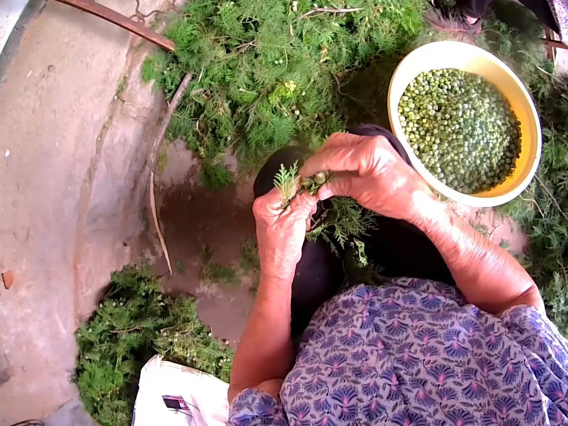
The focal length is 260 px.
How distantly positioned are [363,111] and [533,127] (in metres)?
0.510

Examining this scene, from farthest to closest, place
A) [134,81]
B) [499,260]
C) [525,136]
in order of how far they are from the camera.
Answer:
[134,81]
[525,136]
[499,260]

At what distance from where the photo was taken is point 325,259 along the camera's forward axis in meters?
0.363

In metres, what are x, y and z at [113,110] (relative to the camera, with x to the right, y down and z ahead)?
(-0.582, -0.344, 0.696)

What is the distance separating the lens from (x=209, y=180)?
0.867 meters

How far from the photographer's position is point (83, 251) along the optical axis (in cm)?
76.0

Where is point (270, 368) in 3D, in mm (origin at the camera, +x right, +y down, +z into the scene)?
(-22, 196, 291)

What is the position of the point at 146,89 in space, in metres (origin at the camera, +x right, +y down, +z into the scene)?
(-0.494, -0.431, 0.752)

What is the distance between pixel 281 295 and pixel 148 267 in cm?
85.5

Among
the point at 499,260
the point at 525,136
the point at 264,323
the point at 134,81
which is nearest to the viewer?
the point at 499,260

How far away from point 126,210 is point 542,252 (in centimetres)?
154.5

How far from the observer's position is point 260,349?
291 millimetres

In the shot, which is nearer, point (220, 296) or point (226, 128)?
point (226, 128)

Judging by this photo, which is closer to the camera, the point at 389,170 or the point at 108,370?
the point at 389,170

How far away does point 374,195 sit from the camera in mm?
229

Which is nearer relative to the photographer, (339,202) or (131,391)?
(339,202)

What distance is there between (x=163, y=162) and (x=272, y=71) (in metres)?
0.518

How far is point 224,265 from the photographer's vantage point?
860mm

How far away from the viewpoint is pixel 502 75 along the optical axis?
0.466m

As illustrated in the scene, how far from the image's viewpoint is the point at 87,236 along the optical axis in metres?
0.764

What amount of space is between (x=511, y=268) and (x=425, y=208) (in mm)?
137

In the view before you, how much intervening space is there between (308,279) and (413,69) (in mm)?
664

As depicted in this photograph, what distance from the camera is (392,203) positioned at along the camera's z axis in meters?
0.223
